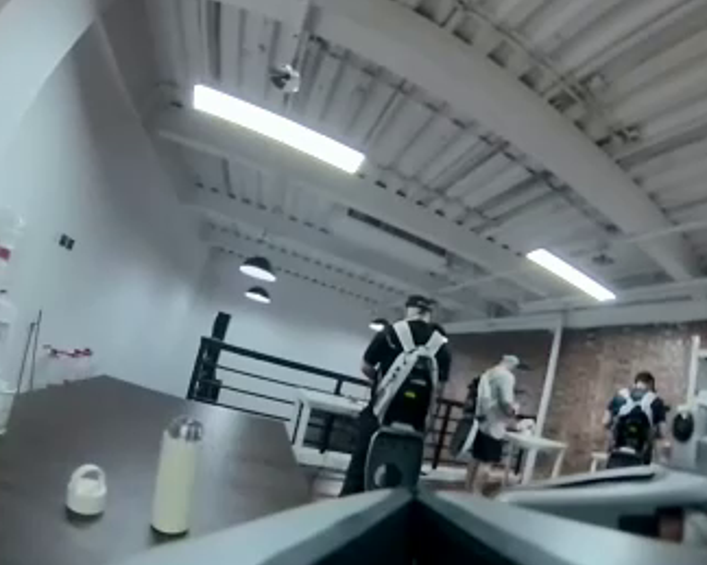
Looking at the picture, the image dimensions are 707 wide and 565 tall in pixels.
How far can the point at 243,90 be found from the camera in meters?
2.518

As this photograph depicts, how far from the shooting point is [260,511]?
0.507 meters

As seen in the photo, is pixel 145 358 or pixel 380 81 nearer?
pixel 380 81

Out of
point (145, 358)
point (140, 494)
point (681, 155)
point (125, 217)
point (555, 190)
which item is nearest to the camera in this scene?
point (140, 494)

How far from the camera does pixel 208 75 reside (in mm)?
2391

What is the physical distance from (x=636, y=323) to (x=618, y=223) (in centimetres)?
180.1

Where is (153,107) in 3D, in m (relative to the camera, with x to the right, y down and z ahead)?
(-1.785, -1.573, 2.668)

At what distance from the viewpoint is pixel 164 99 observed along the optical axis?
9.096ft

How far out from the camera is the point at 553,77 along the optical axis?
1.567 m

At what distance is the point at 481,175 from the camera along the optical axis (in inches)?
104.44

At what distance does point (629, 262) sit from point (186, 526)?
13.054 feet

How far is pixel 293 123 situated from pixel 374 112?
750 mm

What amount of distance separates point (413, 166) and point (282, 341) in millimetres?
3418

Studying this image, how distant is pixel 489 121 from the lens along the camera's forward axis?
168.0 centimetres

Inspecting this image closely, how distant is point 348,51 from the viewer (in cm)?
192.2

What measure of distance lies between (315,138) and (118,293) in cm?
282.0

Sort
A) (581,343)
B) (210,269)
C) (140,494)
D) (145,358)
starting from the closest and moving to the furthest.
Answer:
(140,494)
(581,343)
(145,358)
(210,269)

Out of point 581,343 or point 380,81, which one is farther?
point 581,343

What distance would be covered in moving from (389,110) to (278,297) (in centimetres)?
355.4

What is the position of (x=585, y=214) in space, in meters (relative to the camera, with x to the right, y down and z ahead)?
(2.061, -0.684, 2.539)

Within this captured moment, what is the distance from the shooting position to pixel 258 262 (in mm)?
4250

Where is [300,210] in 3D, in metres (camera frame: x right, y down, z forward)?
(-0.720, -0.969, 4.471)

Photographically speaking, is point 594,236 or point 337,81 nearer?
point 337,81
